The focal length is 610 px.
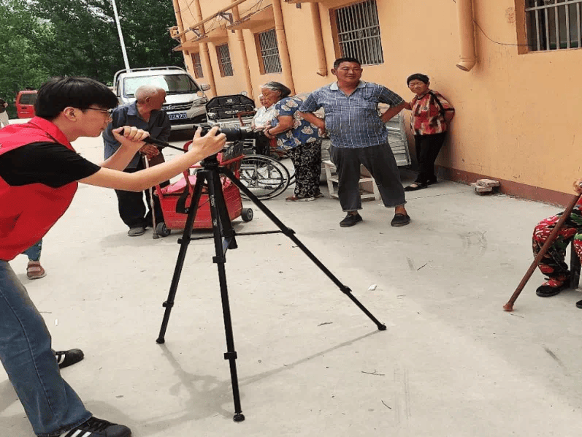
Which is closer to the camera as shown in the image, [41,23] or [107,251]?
[107,251]

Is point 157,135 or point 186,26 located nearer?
point 157,135

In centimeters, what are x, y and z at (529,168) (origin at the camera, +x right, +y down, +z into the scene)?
(236, -49, 589)

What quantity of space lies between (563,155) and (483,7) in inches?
69.0

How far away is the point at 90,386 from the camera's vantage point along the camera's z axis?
3336 millimetres

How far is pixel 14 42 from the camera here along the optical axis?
1594 inches

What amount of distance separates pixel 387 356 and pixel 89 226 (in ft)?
16.3

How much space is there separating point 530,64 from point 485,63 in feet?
2.30

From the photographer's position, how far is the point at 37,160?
7.74ft

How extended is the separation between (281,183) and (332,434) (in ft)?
17.3

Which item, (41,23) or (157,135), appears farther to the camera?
(41,23)

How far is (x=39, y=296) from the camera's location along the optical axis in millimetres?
4948

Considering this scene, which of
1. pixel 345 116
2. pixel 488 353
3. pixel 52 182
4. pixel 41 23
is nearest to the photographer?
pixel 52 182

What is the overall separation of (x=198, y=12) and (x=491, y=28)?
42.4 ft

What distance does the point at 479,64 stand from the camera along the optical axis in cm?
633

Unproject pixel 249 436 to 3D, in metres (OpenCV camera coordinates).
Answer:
(-0.18, 0.95, 2.68)

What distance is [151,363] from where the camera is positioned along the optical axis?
138 inches

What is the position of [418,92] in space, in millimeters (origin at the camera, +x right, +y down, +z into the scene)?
(1460, -1447, 6930)

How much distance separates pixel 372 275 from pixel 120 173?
242 centimetres

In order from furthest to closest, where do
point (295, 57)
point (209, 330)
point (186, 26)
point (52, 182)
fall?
point (186, 26) > point (295, 57) > point (209, 330) > point (52, 182)

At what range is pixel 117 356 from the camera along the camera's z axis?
365 centimetres

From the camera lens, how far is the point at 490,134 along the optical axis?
21.0 ft

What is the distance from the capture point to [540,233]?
145 inches
